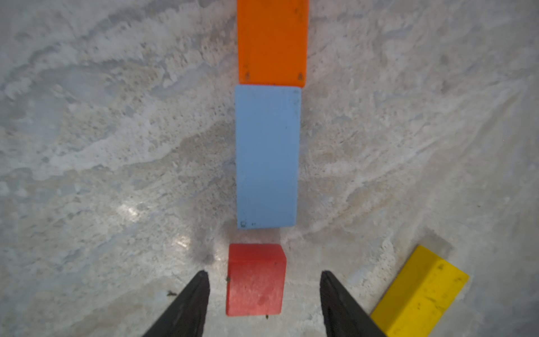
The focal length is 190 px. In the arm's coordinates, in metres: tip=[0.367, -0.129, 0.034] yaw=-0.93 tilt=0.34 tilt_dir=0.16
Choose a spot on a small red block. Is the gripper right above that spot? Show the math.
Small red block: pixel (256, 291)
Where the gripper would land: (265, 276)
Gap right in the image ~ -0.005 m
Gap up in the image ~ -0.008 m
Image right, in the arm's axes = (cos(yaw), sin(yaw)) = (cos(-0.93), sin(-0.93)) = (0.598, -0.802)
Image up, in the arm's axes = (-sin(yaw), cos(yaw)) = (0.802, 0.598)
Move = gap right * image right + gap up * image up = -0.005 * (0.598, -0.802) + (-0.008) * (0.802, 0.598) = (-0.009, -0.001) m
Goal = tip + move = (0.367, -0.129) + (-0.009, -0.001) = (0.358, -0.130) m
Length of the move = sqrt((-0.009)**2 + (-0.001)**2) = 0.009 m
Lined up (within 0.02 m)? 0.009 < 0.02, so yes
